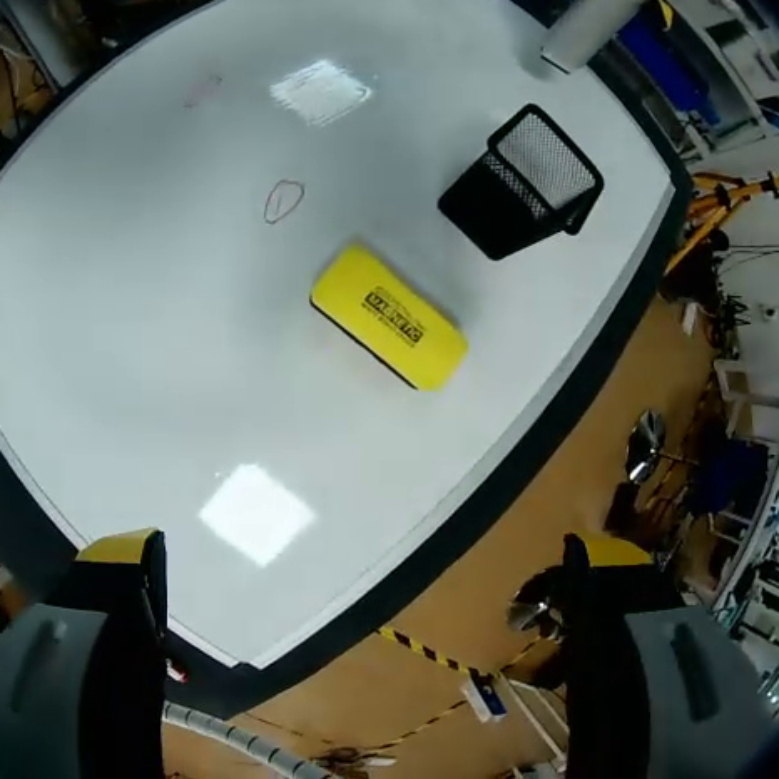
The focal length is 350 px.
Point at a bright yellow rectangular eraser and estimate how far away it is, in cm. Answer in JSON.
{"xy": [358, 293], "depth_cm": 22.5}
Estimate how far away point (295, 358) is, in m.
0.248
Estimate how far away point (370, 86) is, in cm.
23.8
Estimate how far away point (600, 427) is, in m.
1.262
